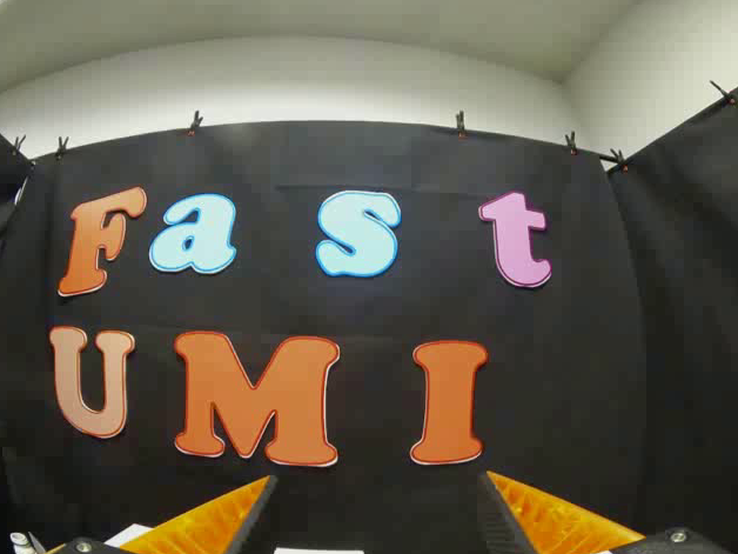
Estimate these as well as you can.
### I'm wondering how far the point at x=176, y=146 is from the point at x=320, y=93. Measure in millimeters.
The distance is about 1042 mm.

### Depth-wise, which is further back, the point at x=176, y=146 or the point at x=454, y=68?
Farther: the point at x=454, y=68

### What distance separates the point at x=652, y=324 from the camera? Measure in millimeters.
It's 818 mm away.

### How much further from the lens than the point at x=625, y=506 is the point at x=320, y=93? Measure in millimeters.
1111 mm.

